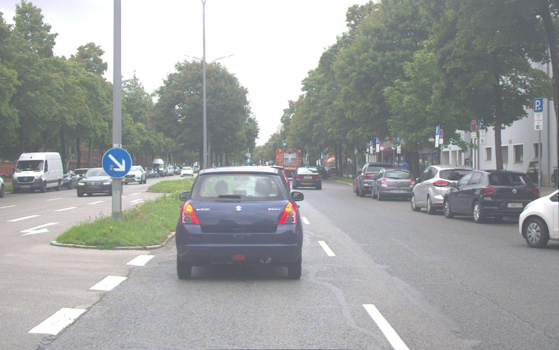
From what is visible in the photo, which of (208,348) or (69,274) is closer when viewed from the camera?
(208,348)

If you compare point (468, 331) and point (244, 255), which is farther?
point (244, 255)

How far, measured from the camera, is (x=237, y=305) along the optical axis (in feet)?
35.8

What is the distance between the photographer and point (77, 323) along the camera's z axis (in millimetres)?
9595

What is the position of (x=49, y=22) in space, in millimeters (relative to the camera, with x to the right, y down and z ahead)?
(-16432, -10601, 71747)

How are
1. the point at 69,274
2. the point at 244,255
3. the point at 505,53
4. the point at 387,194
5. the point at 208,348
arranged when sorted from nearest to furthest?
the point at 208,348 → the point at 244,255 → the point at 69,274 → the point at 505,53 → the point at 387,194

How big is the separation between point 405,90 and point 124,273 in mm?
39614

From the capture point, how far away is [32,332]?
904 cm

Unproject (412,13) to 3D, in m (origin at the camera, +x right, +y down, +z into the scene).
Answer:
(6.95, -8.07, 51.50)

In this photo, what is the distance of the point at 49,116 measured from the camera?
7174 centimetres

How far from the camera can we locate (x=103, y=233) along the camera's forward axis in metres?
18.0

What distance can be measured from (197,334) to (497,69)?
25.8 metres

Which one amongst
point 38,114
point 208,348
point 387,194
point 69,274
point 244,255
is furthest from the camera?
point 38,114

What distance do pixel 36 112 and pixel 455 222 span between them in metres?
42.8

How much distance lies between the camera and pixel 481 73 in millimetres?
32940

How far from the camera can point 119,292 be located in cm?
1195

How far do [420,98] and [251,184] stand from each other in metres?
34.1

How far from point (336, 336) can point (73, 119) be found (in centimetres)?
6984

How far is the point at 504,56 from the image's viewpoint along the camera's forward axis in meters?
34.2

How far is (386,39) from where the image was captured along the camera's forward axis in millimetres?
52393

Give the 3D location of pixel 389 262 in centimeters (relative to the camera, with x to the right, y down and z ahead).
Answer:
(179, 144, 1592)

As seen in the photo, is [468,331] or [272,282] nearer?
[468,331]

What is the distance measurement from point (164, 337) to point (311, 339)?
4.32 feet
